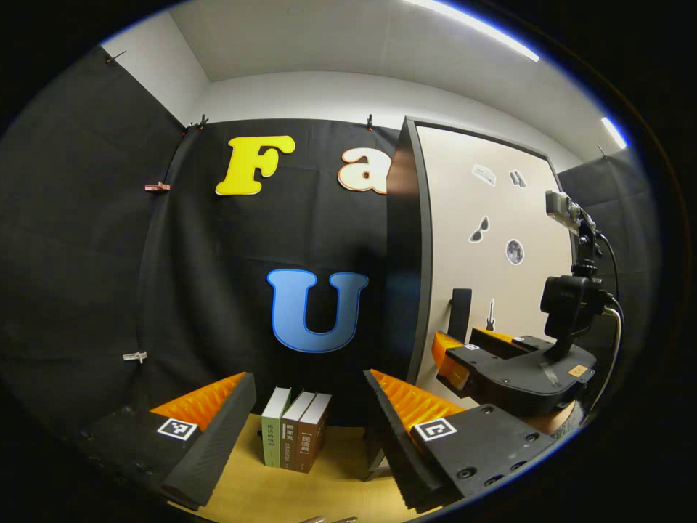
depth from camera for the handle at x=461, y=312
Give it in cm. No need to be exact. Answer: 30
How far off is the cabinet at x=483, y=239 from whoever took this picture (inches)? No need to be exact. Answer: 13
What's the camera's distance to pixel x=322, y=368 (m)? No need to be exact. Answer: 0.71
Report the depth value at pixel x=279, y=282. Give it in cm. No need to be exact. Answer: 72
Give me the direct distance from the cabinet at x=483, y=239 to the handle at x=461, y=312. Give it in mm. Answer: 144
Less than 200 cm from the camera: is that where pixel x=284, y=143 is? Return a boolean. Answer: True
